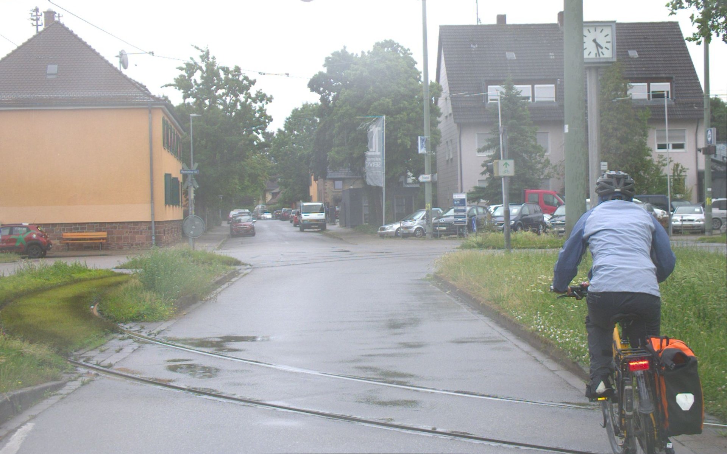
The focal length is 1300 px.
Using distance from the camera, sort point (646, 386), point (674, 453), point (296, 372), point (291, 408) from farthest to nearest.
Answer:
point (296, 372) → point (291, 408) → point (674, 453) → point (646, 386)

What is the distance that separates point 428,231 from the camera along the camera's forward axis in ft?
224

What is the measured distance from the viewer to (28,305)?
20.6 m

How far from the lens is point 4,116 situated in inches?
2351

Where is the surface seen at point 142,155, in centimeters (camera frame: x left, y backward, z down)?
(1016, -6024, -310)

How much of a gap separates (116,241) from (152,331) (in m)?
44.4

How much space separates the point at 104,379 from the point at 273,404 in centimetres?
250

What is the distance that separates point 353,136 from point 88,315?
61.3 m

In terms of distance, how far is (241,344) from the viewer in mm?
15012

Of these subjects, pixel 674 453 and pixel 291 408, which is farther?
pixel 291 408

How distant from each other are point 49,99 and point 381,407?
52.6 meters

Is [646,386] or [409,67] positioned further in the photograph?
[409,67]

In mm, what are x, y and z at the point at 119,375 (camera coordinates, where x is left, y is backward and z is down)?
(2258, -12110, 1424)

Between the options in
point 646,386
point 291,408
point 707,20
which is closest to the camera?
point 646,386

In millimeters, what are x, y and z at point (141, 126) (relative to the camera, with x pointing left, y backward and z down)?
(10218, -60216, -4429)

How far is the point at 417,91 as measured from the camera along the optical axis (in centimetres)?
7782

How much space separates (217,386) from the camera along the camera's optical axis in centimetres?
1142

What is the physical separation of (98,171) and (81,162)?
33.5 inches

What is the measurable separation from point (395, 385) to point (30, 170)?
168 feet

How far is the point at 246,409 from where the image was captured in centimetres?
1001

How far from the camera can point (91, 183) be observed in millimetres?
60058

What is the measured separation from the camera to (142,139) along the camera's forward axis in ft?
198

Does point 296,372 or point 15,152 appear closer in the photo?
point 296,372
